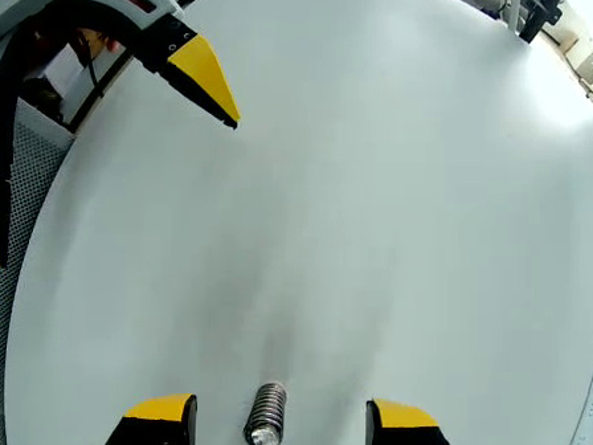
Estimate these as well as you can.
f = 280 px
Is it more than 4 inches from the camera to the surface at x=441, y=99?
yes

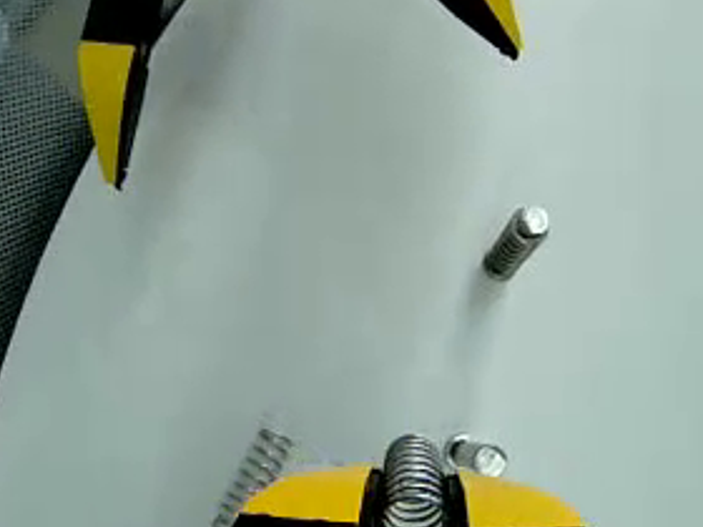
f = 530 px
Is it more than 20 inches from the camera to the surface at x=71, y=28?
no

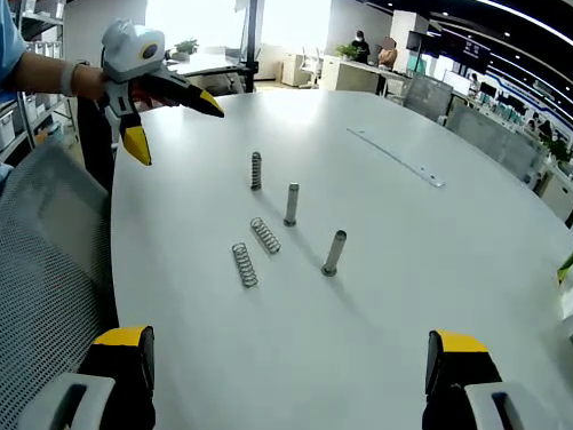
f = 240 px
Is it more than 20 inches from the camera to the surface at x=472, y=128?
yes

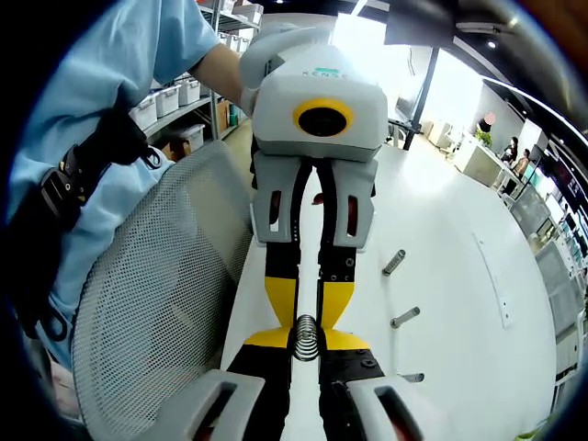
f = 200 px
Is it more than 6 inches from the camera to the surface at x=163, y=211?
yes

